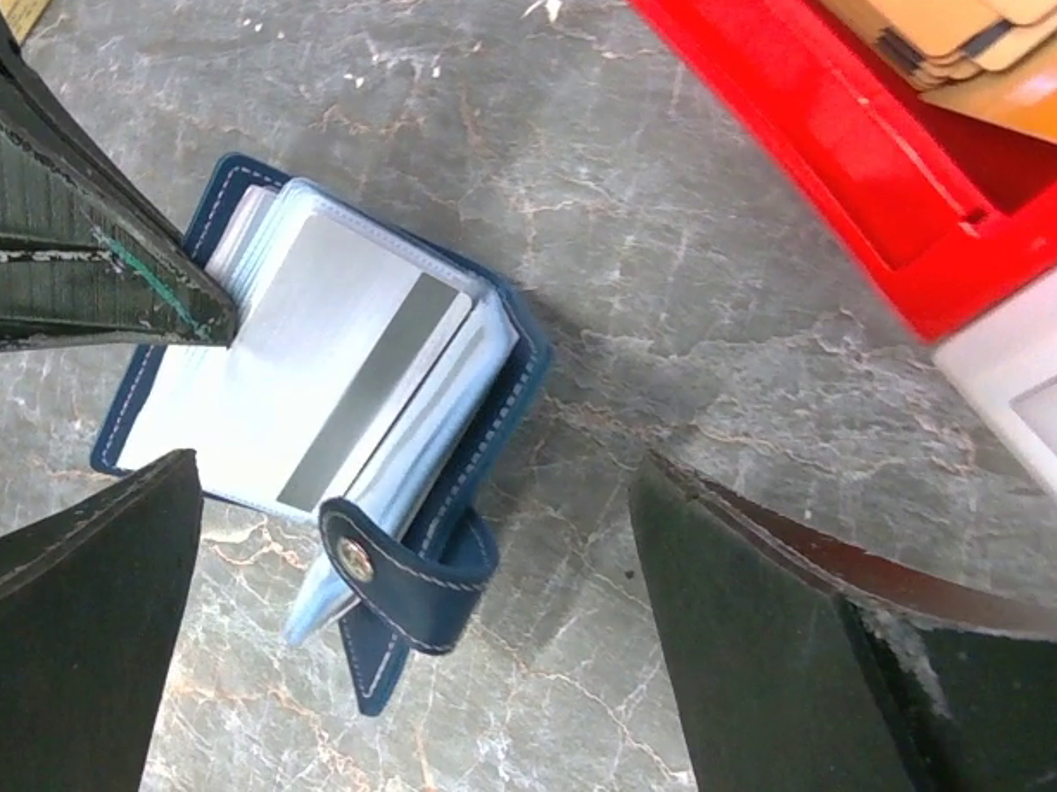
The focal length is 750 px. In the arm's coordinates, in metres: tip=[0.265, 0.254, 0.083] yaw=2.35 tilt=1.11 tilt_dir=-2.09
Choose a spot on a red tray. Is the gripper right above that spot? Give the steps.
Red tray: at (962, 204)
Going straight down, the gripper lands at: (543, 474)
Error right in the image ≈ 0.099 m
Error up in the image ≈ 0.047 m
Image right, in the arm's axes = (cos(yaw), sin(yaw)) = (cos(2.35), sin(2.35)) = (-0.703, 0.711)
Image up, in the arm's axes = (-sin(yaw), cos(yaw)) = (-0.711, -0.703)
Move = error right × image right + error up × image up = 0.099 × (-0.703, 0.711) + 0.047 × (-0.711, -0.703) = (-0.103, 0.037) m
Target = tip + move = (0.265, 0.254) + (-0.103, 0.037) = (0.162, 0.291) m
Distance to move = √((-0.103)² + 0.037²) = 0.109 m
Lined up (within 0.02 m)? 0.109 ≥ 0.02, so no
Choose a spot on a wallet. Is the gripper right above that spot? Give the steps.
Wallet: at (418, 575)
Going straight down, the gripper lands at: (543, 474)
Error right in the image ≈ -0.006 m
Error up in the image ≈ -0.023 m
Image right, in the arm's axes = (cos(yaw), sin(yaw)) = (cos(2.35), sin(2.35)) = (-0.703, 0.711)
Image up, in the arm's axes = (-sin(yaw), cos(yaw)) = (-0.711, -0.703)
Move = error right × image right + error up × image up = -0.006 × (-0.703, 0.711) + (-0.023) × (-0.711, -0.703) = (0.021, 0.012) m
Target = tip + move = (0.265, 0.254) + (0.021, 0.012) = (0.286, 0.266) m
Distance to move = √(0.021² + 0.012²) = 0.024 m
Lined up (within 0.02 m)? 0.024 ≥ 0.02, so no
